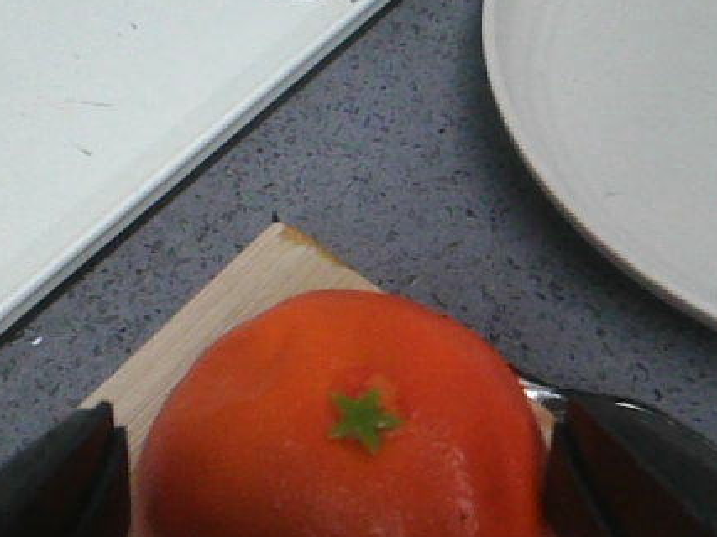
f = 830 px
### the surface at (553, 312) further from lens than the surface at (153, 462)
Yes.

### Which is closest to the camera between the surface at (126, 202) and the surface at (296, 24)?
The surface at (126, 202).

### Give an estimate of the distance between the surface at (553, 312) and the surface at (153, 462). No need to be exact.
11 cm.

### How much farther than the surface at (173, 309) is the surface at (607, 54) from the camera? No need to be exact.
3 cm.

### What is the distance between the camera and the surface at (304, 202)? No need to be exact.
22 cm.

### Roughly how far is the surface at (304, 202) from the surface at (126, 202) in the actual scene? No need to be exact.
5 cm.

